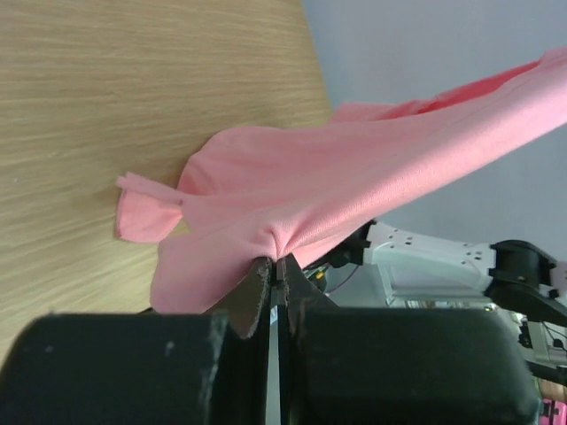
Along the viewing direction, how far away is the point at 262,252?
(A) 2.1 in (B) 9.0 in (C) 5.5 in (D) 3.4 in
(C)
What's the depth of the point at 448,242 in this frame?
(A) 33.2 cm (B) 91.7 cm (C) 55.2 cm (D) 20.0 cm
(C)
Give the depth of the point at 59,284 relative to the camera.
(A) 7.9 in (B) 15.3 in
(B)
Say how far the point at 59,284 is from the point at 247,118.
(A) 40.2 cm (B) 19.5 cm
(A)
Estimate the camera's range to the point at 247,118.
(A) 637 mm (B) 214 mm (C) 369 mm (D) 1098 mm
(A)
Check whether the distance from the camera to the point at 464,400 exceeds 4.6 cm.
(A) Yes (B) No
(B)
